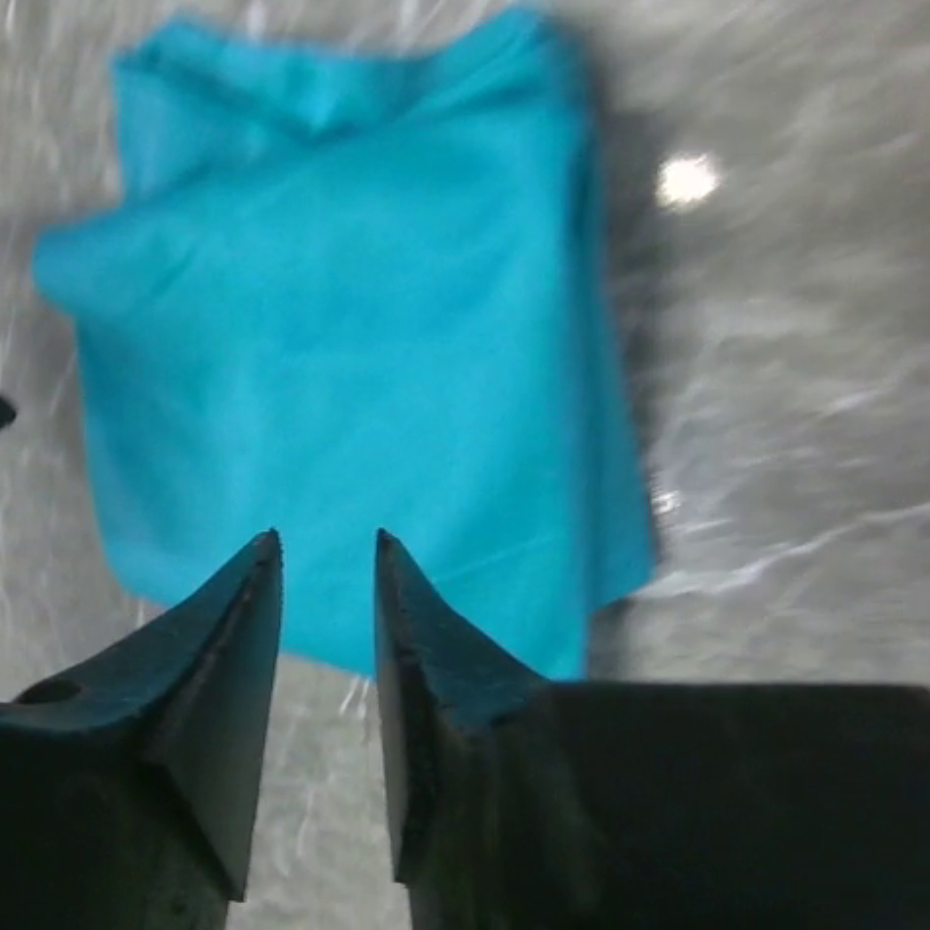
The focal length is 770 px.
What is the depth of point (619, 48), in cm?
21.3
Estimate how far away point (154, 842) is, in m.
0.063
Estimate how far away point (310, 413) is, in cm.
26.1
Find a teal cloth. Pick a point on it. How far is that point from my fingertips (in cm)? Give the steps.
Where the fingertips would meet: at (325, 551), depth ~ 14.9 cm
Teal cloth: at (344, 330), depth ~ 24.3 cm
Forward = object depth - fingertip depth = 24.3 - 14.9 = 9.4 cm
Right of the fingertips ~ 0.3 cm
Down from the fingertips ~ -5.8 cm
Total distance = sqrt(forward**2 + right**2 + down**2) = sqrt(9.4**2 + 0.3**2 + (-5.8)**2) = 11.0 cm
